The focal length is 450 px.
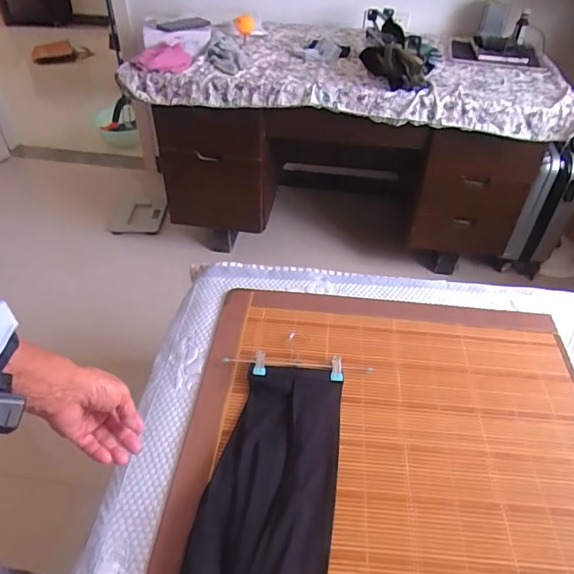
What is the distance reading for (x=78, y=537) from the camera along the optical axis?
3.914ft

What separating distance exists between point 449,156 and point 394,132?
20.6cm

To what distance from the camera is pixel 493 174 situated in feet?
4.770

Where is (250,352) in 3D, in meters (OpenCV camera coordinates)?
(-0.072, 0.133, 0.927)

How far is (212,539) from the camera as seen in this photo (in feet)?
2.190

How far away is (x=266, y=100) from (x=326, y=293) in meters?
0.638

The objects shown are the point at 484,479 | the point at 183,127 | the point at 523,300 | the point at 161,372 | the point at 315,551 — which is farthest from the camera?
the point at 183,127

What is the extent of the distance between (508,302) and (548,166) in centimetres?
72.6

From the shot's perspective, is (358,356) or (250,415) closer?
(250,415)

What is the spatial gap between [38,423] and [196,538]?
0.826 metres

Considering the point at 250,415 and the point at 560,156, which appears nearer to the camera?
the point at 250,415

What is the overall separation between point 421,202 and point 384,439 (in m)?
1.126

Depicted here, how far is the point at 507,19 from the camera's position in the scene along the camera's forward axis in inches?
62.81

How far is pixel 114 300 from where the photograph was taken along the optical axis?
6.903ft

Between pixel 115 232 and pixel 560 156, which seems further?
pixel 115 232

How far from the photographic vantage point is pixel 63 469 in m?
1.263

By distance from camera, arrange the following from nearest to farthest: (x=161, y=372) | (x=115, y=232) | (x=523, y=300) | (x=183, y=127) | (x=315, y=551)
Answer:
(x=315, y=551) < (x=161, y=372) < (x=523, y=300) < (x=183, y=127) < (x=115, y=232)

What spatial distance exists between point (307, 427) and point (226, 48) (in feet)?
3.873

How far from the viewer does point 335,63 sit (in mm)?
1439

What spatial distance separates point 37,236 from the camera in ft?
7.009

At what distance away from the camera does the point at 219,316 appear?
39.39 inches

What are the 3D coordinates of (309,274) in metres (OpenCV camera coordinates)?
(0.057, -0.032, 1.120)

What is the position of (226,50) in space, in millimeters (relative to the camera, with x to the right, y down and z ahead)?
(-188, -735, 1378)
